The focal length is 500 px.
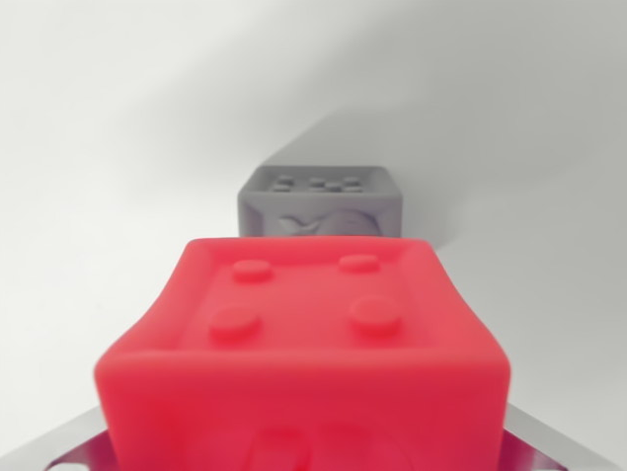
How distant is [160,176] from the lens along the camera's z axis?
21.2 cm

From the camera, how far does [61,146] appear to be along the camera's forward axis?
0.209 meters

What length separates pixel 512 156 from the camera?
0.207m

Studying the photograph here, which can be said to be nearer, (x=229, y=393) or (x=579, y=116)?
(x=229, y=393)

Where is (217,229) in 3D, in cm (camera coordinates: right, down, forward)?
(-4.2, -0.3, 21.8)

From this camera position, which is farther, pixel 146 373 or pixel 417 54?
pixel 417 54

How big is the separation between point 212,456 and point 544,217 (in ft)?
0.612

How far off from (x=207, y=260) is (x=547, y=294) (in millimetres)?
180

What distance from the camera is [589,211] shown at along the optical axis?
214 mm

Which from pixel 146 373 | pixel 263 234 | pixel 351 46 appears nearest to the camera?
pixel 146 373

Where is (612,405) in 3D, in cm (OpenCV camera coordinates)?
(14.5, 8.2, 24.1)

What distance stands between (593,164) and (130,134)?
19.2 cm

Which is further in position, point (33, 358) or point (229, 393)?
point (33, 358)

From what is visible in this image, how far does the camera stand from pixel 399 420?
0.228ft

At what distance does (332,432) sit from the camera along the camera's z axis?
7.0 centimetres

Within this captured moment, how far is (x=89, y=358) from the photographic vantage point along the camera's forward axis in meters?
0.238

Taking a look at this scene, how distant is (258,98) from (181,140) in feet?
0.120

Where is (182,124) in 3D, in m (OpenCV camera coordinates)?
(-0.054, -0.045, 0.206)

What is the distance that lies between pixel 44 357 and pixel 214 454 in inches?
7.96

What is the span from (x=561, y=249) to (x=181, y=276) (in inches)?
7.27

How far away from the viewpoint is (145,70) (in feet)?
0.656

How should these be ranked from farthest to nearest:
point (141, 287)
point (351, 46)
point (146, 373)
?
1. point (141, 287)
2. point (351, 46)
3. point (146, 373)

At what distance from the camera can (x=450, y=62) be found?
19.7 centimetres
